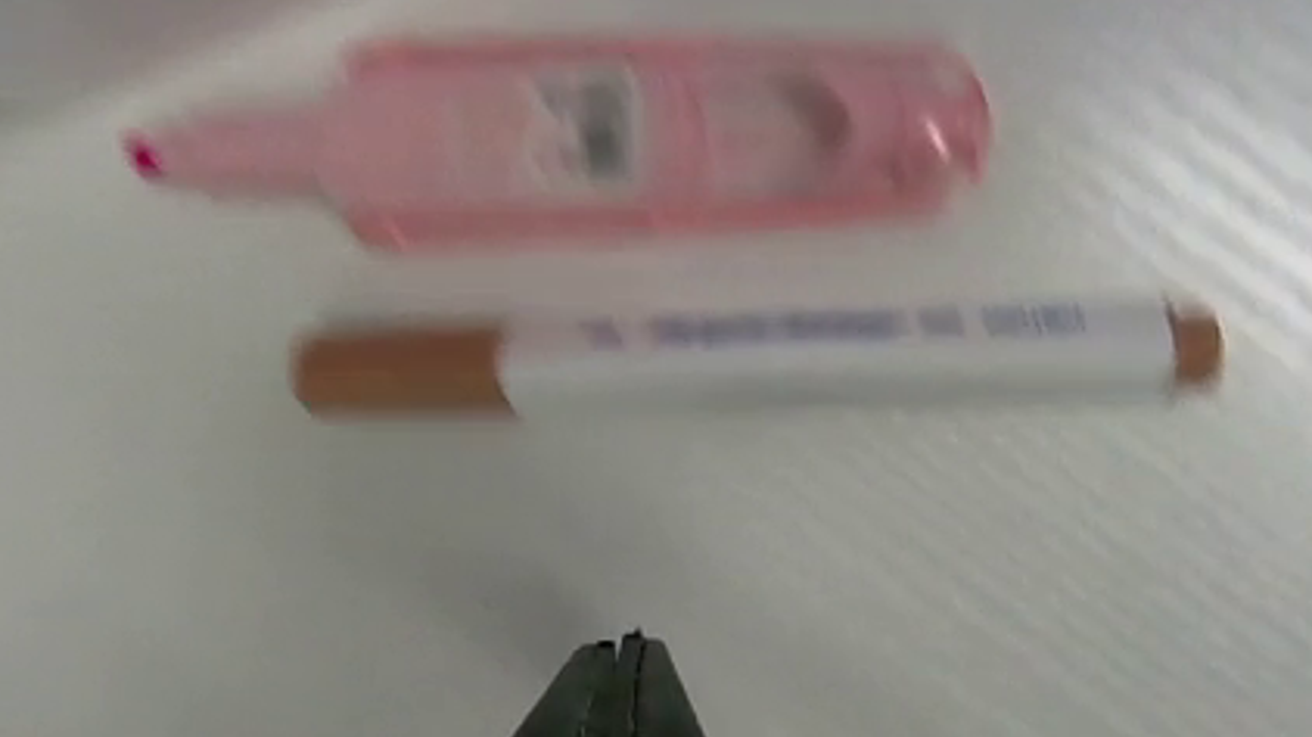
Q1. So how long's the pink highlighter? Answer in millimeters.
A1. 117 mm.

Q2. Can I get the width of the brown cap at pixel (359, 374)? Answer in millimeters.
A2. 11 mm.

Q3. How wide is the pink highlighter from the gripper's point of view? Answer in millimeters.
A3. 25 mm.

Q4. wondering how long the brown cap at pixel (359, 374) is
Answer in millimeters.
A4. 29 mm.

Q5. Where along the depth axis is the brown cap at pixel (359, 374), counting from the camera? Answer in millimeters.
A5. 170 mm.

